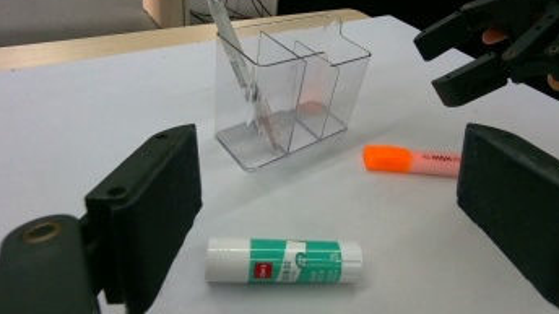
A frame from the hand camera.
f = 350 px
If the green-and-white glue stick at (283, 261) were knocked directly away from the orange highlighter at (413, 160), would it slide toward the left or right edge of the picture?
left
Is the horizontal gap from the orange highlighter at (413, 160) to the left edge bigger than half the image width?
yes
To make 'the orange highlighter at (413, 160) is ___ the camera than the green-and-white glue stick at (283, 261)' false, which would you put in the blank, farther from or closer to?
closer to
